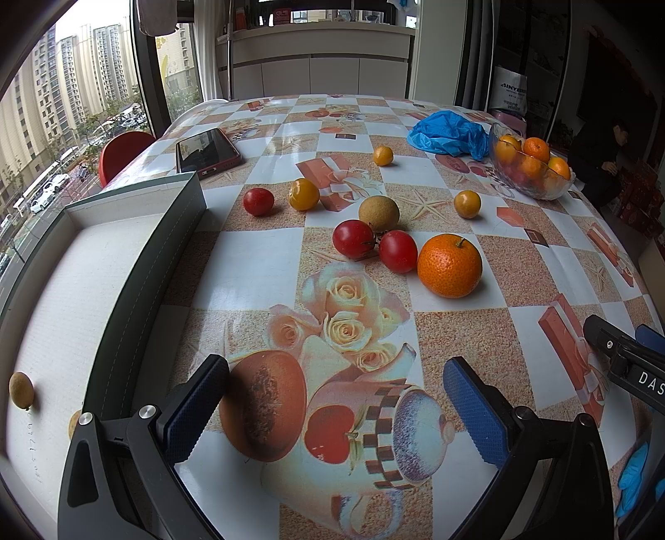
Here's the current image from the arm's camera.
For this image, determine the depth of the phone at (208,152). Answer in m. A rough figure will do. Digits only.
0.26
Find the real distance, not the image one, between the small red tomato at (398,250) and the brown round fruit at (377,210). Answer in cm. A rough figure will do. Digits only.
4
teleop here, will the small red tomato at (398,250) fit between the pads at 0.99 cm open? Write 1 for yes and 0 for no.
0
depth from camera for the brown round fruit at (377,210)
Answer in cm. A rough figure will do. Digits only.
16
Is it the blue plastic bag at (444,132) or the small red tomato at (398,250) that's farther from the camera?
blue plastic bag
